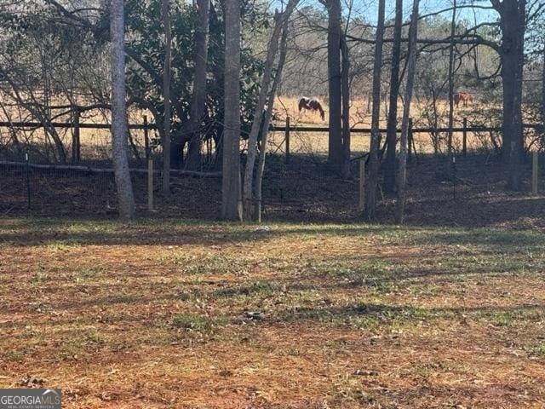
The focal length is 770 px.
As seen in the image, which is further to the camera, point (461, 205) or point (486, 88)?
point (486, 88)

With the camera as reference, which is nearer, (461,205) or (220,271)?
(220,271)

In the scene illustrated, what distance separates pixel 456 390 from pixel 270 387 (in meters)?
1.28

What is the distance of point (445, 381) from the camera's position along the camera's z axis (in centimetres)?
547

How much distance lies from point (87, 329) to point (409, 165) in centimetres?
2042

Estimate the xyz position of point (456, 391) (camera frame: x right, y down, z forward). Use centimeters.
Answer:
(126, 128, 527)

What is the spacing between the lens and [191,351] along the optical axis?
6.11 metres

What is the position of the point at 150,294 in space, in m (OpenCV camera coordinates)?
(-1.29, 0.95, 8.15)

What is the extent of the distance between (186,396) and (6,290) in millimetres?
3851

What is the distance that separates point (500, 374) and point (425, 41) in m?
17.9

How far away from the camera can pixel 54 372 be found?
555 cm

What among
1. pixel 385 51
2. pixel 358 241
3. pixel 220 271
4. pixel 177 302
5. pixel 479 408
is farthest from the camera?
pixel 385 51

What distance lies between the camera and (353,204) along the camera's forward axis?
2030cm

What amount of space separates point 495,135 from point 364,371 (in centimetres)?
2282

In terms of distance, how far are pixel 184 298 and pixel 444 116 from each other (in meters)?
21.4

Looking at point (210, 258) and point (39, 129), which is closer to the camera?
point (210, 258)

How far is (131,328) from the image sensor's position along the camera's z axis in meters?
6.79

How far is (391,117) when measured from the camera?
21109 millimetres

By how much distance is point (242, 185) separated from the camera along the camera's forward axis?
59.4 feet

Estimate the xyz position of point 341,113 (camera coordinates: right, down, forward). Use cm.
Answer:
(220, -287, 2436)

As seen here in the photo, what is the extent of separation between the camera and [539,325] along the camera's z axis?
7.09 meters

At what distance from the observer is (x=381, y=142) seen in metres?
26.3

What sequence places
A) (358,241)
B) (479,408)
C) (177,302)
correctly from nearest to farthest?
1. (479,408)
2. (177,302)
3. (358,241)
